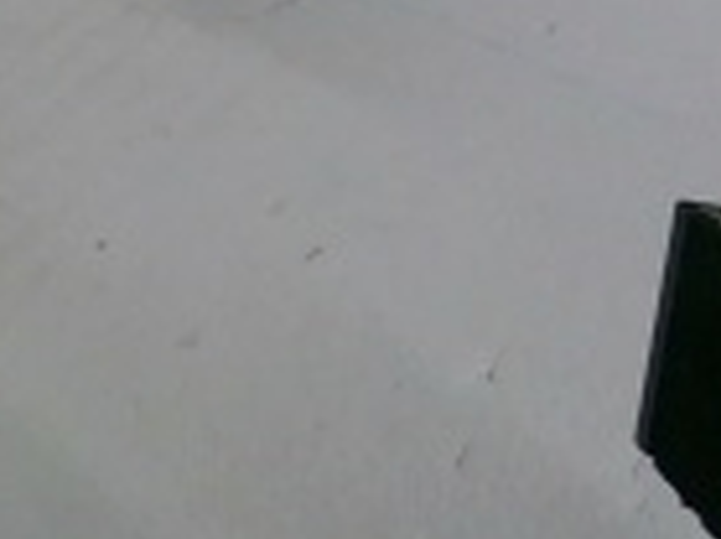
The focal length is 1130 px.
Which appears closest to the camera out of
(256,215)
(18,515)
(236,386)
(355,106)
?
(18,515)

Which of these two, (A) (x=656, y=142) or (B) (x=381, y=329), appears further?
(A) (x=656, y=142)

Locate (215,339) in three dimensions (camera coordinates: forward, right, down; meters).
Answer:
(0.219, -0.028, 0.014)

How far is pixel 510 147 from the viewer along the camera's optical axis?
254mm

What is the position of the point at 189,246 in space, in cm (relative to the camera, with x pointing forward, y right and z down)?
(23.3, -3.5, -0.5)

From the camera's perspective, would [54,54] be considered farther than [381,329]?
Yes

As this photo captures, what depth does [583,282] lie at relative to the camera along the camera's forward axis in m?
0.231

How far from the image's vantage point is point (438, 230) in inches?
9.37

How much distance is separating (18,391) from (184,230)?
5.0 centimetres

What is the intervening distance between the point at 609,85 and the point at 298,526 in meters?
0.128

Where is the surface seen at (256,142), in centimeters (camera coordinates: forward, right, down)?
(25.3, -2.3, -2.8)

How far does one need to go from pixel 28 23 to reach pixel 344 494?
15.4cm

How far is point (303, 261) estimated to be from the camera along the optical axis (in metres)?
0.232

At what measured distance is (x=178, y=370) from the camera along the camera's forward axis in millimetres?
214

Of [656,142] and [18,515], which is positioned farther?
[656,142]

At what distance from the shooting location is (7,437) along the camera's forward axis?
0.202 meters

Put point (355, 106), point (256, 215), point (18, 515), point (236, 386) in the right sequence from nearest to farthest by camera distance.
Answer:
point (18, 515) → point (236, 386) → point (256, 215) → point (355, 106)

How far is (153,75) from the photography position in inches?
10.50

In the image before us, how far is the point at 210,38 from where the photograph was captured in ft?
0.907

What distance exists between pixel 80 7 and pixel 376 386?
136 millimetres

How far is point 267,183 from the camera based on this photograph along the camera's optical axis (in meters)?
0.245

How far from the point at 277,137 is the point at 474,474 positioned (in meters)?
0.090

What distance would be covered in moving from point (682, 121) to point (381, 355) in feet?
0.290
